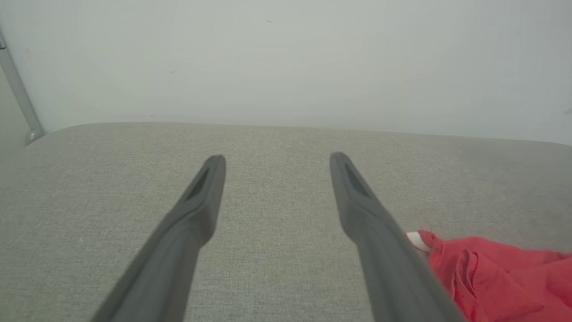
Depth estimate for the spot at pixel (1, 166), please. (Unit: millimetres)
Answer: 356 mm
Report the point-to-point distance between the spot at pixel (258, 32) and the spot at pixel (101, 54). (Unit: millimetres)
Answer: 344 mm
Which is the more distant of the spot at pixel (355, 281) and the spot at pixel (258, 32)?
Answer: the spot at pixel (258, 32)
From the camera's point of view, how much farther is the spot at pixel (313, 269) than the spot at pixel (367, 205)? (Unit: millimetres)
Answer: 169 mm
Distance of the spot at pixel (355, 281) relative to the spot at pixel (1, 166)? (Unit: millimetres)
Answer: 482 mm
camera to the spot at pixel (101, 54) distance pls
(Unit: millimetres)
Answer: 556 mm
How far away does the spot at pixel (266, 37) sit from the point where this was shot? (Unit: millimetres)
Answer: 546 mm
